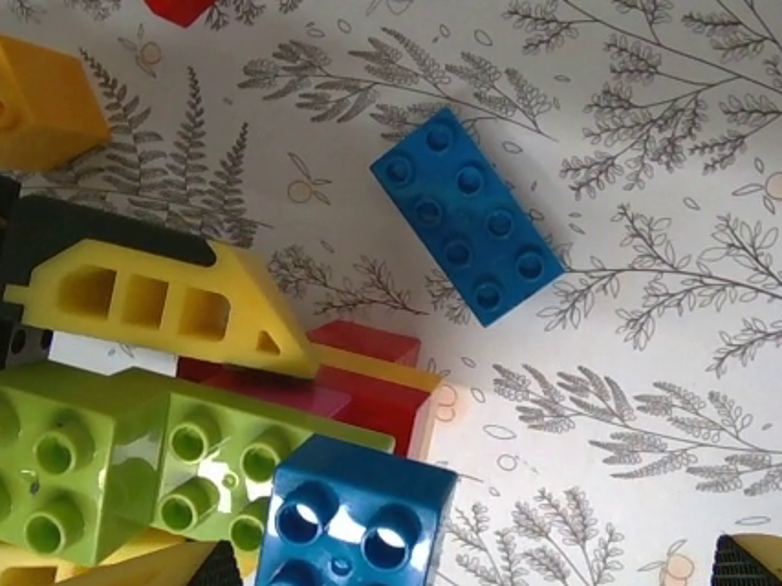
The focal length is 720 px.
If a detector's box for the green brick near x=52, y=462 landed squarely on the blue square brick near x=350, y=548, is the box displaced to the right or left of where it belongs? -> right
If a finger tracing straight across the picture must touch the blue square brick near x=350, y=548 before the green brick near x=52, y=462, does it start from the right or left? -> right
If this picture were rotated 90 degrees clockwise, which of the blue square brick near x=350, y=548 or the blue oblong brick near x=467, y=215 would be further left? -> the blue square brick
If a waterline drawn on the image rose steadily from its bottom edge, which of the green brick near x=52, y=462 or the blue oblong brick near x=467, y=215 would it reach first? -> the green brick
